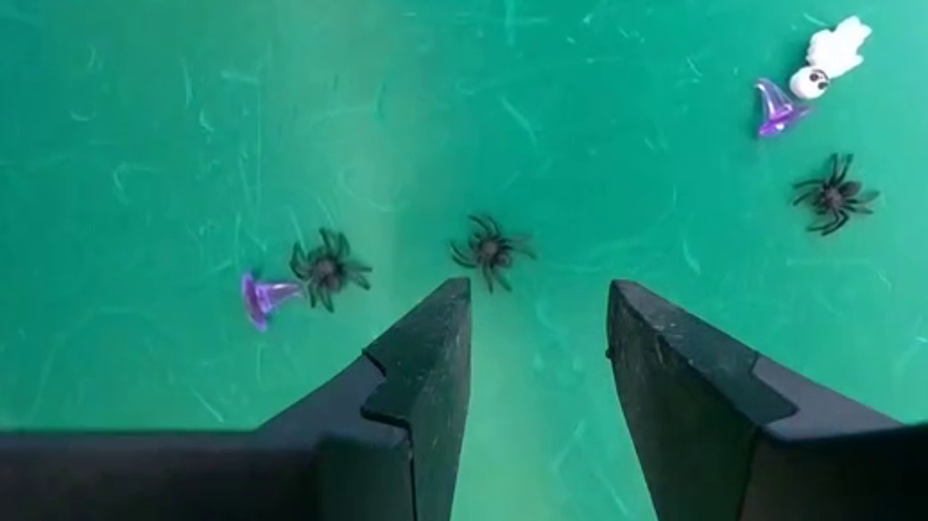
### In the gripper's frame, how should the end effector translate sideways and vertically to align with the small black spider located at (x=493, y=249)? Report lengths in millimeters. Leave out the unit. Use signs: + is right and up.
[-13, -43]

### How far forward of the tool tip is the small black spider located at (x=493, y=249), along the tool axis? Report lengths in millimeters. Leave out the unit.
126

